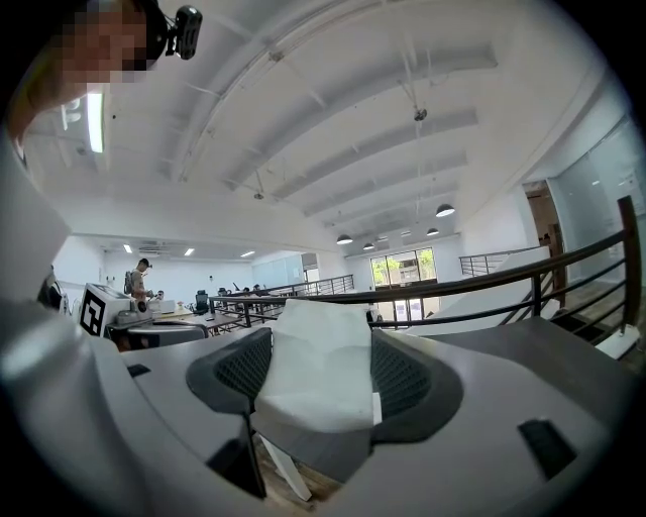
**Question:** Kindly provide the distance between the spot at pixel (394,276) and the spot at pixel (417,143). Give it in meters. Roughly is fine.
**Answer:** I get 5.4 metres.

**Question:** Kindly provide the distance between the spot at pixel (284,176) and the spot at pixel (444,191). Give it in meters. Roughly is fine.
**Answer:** I get 5.5 metres.

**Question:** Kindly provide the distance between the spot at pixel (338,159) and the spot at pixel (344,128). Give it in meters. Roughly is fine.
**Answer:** I get 0.9 metres.

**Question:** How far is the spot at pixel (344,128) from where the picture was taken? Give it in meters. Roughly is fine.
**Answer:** The camera is 2.5 metres from the spot at pixel (344,128).

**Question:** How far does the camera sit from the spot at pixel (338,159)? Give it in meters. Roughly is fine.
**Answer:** About 3.4 metres from the camera.

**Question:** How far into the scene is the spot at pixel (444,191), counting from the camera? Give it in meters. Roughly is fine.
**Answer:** Around 4.3 metres.

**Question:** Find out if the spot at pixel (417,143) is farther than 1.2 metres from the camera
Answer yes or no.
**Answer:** yes

